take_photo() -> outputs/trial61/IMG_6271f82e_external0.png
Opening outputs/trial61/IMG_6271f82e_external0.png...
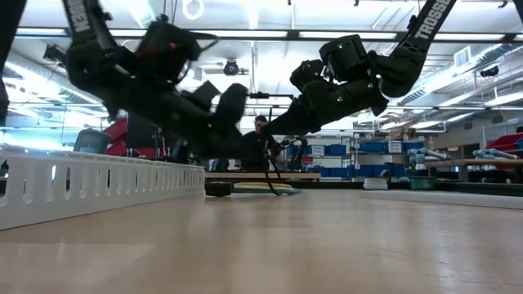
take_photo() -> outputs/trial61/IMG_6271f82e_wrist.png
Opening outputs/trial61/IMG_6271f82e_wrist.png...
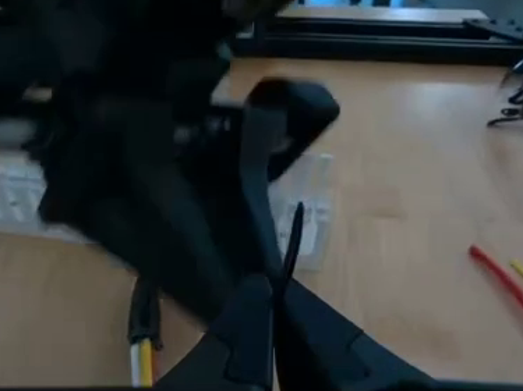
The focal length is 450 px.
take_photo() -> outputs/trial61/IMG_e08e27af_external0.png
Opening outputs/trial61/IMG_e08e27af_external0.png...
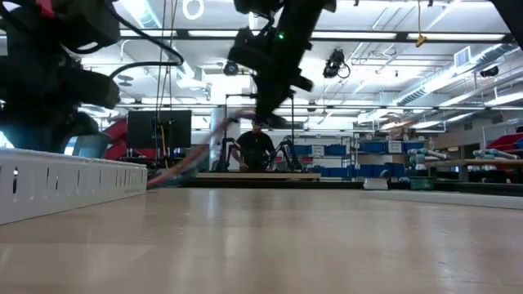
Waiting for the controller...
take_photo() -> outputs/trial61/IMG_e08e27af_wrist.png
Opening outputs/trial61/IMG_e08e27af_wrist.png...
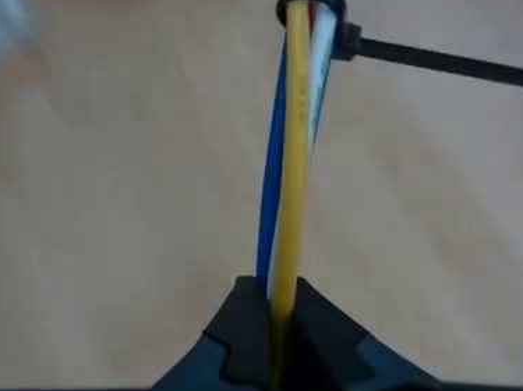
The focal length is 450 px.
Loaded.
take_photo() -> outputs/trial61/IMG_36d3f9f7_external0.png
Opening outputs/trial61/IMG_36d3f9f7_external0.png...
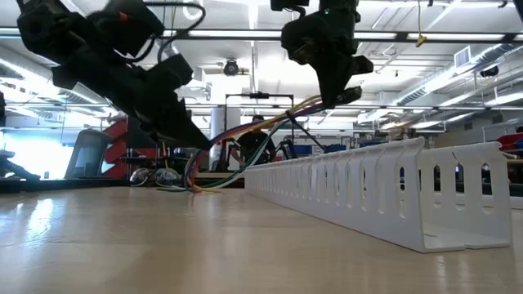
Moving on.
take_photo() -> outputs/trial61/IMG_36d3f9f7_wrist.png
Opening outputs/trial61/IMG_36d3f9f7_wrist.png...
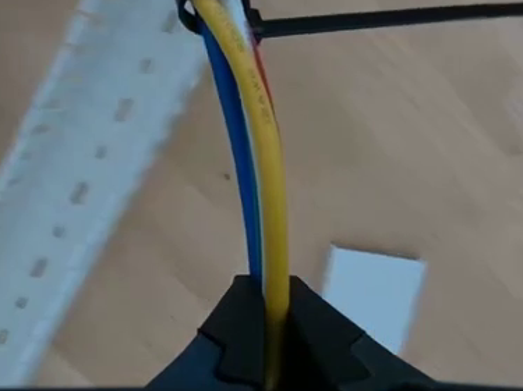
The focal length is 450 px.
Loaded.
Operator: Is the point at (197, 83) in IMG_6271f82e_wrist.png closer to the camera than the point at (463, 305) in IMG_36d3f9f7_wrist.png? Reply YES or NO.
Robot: YES
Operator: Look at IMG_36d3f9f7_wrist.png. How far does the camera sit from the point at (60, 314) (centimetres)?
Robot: 24.6 cm
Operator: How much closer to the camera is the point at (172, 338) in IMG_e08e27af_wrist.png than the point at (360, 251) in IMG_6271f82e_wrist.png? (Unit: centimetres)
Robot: 6.4 cm
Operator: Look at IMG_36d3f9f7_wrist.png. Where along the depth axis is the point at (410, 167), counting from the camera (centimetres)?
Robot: 24.0 cm
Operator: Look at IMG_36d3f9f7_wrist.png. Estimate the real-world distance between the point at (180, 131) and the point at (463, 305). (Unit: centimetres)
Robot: 17.5 cm
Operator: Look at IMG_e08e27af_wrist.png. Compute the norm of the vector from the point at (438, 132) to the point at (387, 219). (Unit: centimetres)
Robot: 5.8 cm
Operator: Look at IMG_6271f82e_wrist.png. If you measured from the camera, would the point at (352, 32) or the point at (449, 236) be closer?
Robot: the point at (449, 236)
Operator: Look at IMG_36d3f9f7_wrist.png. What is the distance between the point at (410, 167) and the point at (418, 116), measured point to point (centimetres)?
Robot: 2.6 cm
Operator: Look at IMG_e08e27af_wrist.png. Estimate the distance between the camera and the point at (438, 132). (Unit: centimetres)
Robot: 26.1 cm
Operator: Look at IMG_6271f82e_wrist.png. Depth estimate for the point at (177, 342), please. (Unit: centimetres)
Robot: 21.9 cm
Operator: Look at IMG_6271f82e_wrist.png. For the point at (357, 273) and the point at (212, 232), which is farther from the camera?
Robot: the point at (357, 273)
